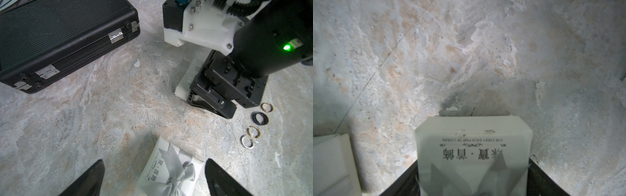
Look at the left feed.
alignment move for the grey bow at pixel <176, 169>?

3.0 cm right and 5.8 cm down to line up with the grey bow at pixel <176, 169>.

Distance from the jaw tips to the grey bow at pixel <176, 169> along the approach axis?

3.1 cm from the fingertips.

